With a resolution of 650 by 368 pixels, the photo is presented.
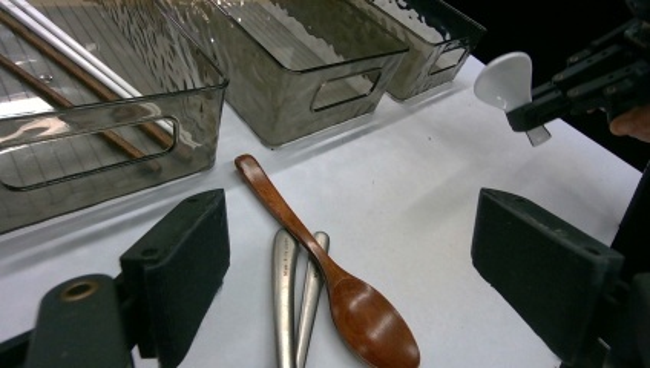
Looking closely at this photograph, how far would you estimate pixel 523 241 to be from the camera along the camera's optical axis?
0.261ft

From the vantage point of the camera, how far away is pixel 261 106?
0.868ft

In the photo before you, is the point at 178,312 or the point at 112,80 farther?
the point at 112,80

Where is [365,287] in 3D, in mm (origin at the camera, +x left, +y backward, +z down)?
(-26, -211, 65)

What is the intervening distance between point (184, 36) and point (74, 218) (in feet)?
0.443

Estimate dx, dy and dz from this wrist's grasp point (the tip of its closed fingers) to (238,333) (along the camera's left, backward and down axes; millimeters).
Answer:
(58, -72, 76)

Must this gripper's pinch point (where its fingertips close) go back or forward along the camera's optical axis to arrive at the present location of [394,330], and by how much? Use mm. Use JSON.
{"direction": "forward", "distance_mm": 82}

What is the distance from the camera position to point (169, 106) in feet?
0.596

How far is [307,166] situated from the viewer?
0.285m

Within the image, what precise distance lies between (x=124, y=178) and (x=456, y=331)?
0.782 ft

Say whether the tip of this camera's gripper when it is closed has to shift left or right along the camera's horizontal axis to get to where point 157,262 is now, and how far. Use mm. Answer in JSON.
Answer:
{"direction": "left", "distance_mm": 41}

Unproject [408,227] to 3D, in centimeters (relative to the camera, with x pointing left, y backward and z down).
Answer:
(-7.0, -27.6, 3.6)

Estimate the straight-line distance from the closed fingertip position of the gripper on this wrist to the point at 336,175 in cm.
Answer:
17.6

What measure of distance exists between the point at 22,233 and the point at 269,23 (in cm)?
34.7

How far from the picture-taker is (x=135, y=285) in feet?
0.204

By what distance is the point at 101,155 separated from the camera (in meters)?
0.225

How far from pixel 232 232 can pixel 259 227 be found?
19 millimetres

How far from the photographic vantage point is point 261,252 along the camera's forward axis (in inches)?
8.70

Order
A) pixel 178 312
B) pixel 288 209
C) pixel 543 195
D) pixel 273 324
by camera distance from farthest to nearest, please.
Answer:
pixel 543 195 > pixel 288 209 > pixel 273 324 > pixel 178 312

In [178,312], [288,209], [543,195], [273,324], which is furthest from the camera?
[543,195]

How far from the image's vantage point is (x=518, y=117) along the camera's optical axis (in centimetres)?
27.7

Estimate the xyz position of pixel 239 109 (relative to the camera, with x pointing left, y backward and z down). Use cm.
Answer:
(7.4, -28.9, -6.5)

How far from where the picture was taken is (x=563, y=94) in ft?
0.904

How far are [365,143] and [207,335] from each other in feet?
0.722

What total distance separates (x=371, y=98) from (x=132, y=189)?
232 mm

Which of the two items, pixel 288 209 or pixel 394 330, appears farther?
pixel 288 209
